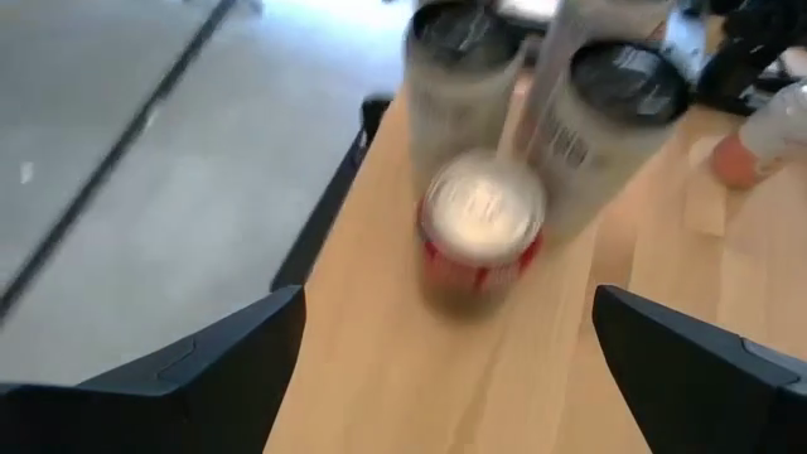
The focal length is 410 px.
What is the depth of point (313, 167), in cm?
142.3
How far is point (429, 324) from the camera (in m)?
0.28
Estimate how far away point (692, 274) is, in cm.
44.5
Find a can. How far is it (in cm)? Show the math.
Position in the image: (463, 44)
Edge pixels: (407, 98), (510, 98)
Size in pixels = 510 − 407 = 103 px
Real size ≈ 5.0 cm
Distance = focal length × real size / size in pixels = 410 × 5.0 / 103 = 19.9 cm
